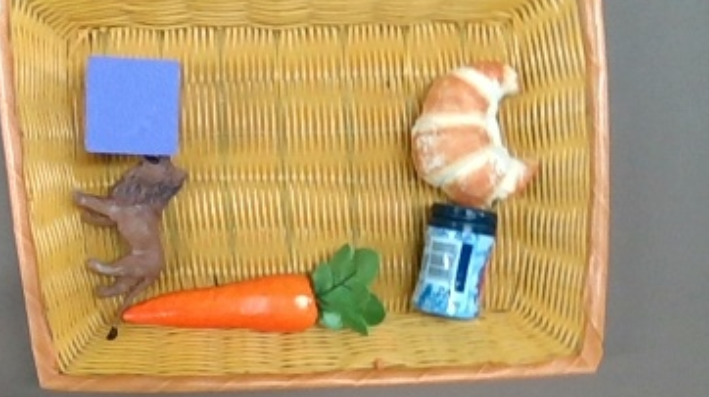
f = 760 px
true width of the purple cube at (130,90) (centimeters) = 6.0
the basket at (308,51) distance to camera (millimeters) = 545
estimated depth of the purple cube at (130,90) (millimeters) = 485
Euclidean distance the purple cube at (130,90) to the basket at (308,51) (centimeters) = 14.0
